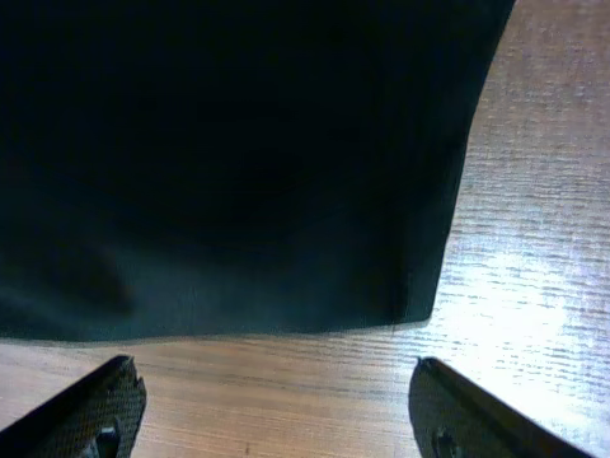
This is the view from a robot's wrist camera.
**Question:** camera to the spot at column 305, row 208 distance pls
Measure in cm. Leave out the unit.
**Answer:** 11.3

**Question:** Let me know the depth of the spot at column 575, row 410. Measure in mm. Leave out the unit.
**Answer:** 134

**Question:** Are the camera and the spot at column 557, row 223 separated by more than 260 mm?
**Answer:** No.

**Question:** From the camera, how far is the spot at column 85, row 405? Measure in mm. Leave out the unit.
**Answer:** 67

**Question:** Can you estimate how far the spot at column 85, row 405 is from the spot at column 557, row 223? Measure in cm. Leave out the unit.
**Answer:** 11.4

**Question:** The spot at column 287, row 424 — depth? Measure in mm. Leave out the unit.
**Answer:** 151

